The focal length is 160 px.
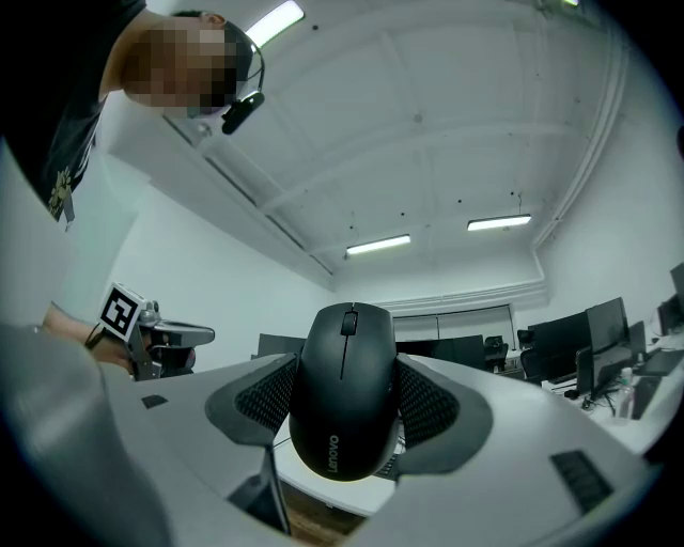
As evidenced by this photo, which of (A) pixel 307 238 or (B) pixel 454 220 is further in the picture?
(A) pixel 307 238

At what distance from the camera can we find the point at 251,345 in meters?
2.224

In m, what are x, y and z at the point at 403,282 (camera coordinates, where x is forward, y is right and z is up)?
(3.928, 1.490, -0.225)

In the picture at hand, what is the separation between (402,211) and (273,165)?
94.89 inches

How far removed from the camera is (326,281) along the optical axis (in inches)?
180.56

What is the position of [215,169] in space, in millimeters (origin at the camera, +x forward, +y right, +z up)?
(1957, -2119, 1719)

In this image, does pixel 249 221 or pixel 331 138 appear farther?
pixel 249 221

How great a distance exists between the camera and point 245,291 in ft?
7.738

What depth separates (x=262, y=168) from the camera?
86.18 inches

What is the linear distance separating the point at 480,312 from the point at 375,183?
3765 mm

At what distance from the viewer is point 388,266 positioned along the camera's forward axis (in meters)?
4.255

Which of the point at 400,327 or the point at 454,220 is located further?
the point at 400,327

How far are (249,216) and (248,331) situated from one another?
6.760 feet

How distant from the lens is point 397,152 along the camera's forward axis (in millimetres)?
1799

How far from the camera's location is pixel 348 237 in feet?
12.260

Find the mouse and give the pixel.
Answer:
(343, 390)

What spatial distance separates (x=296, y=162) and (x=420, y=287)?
3.638 metres

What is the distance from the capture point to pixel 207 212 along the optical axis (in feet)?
6.391
